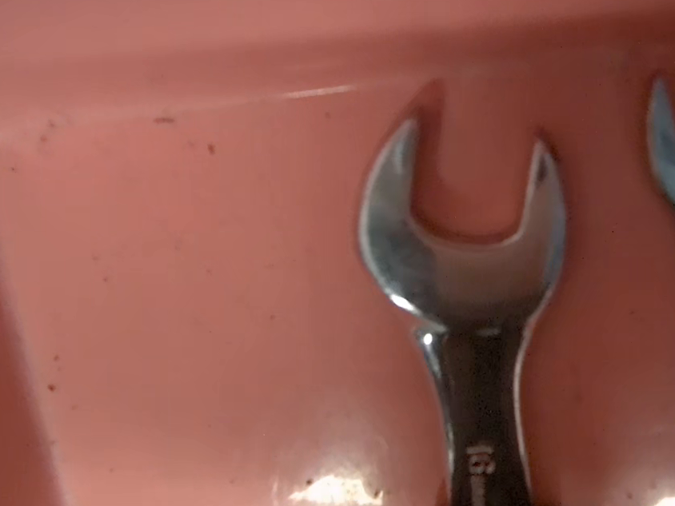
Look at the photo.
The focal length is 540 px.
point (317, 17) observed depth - 3.3 inches.
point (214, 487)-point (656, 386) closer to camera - Point (656, 386).
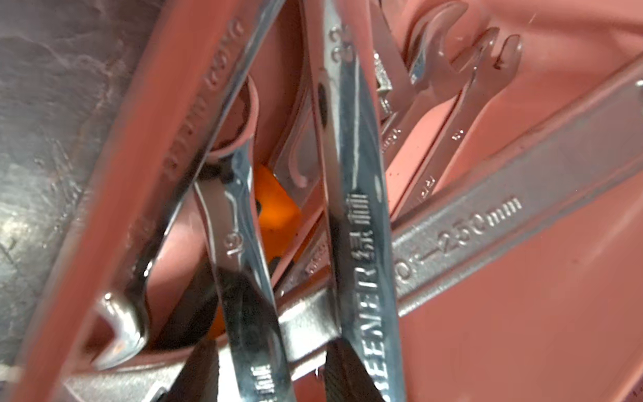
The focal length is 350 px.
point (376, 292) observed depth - 4.2 inches.
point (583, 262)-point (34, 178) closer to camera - Point (34, 178).
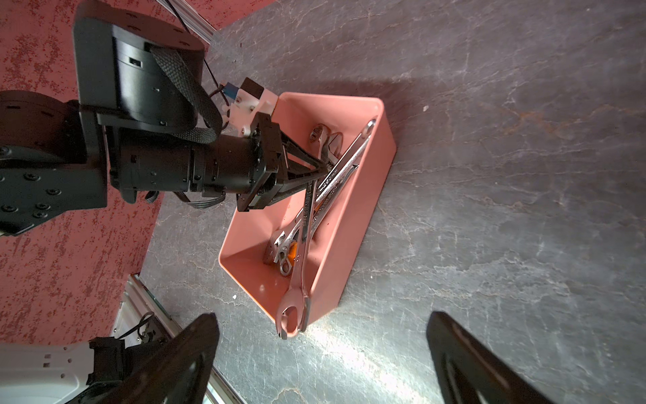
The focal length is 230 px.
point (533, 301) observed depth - 7.5 inches.
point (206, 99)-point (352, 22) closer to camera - Point (206, 99).
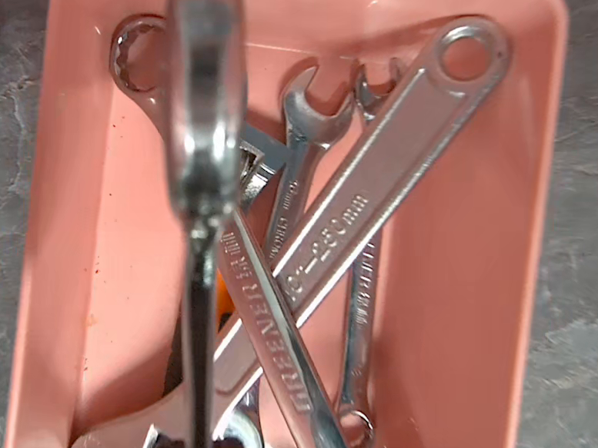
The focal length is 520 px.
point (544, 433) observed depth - 11.5 inches.
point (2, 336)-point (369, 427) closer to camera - Point (2, 336).
